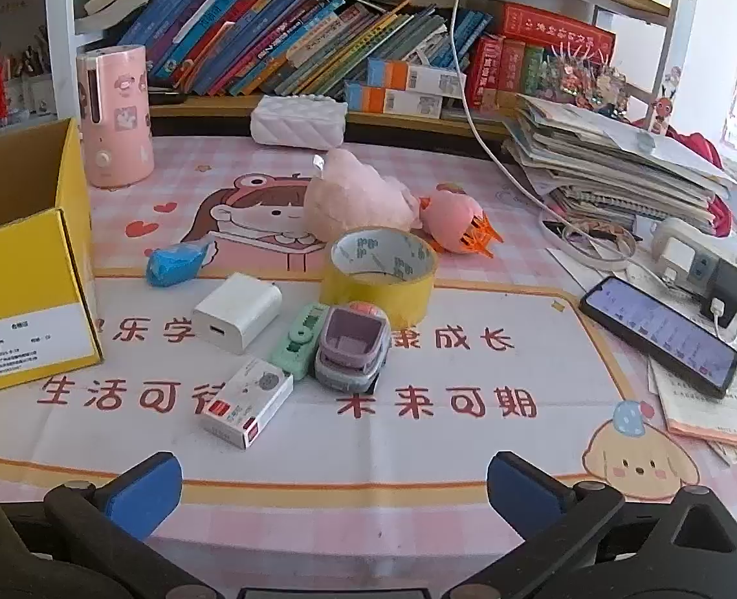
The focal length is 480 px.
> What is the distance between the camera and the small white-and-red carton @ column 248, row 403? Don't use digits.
Ten inches
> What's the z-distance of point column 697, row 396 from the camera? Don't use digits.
Thirteen inches
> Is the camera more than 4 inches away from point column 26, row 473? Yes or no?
Yes
